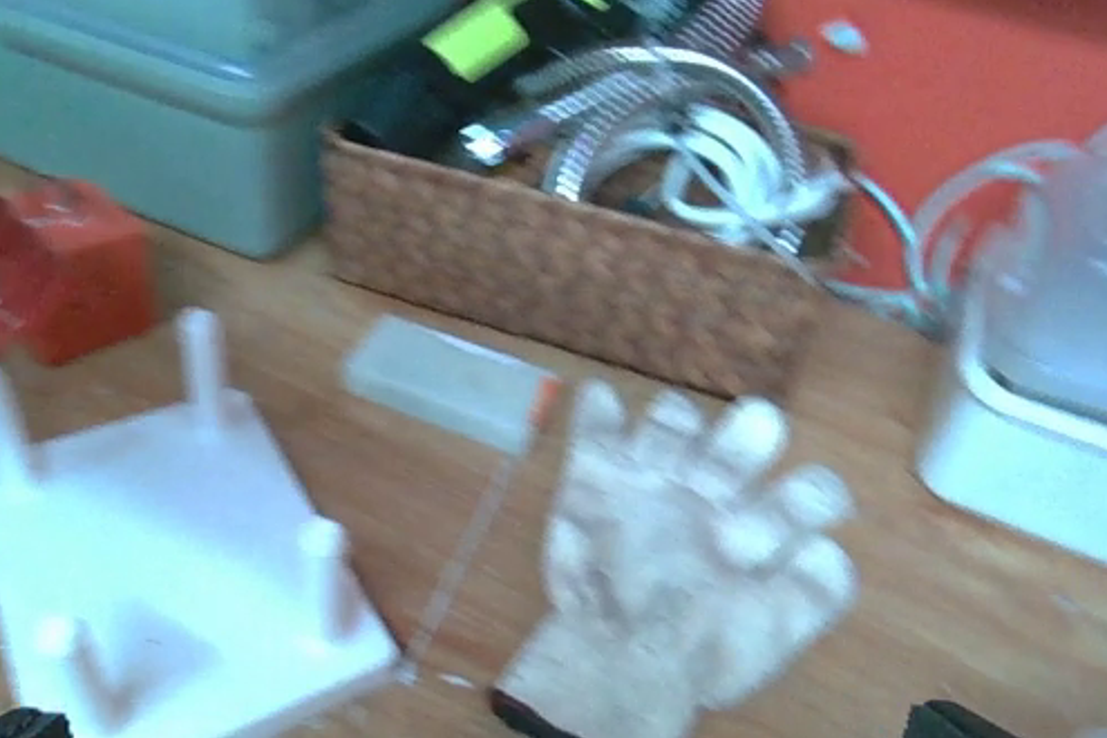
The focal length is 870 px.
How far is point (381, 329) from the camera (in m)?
0.437
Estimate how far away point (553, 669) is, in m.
0.317
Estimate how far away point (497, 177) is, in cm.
43.9
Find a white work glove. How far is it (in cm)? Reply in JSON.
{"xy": [696, 573], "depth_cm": 34.2}
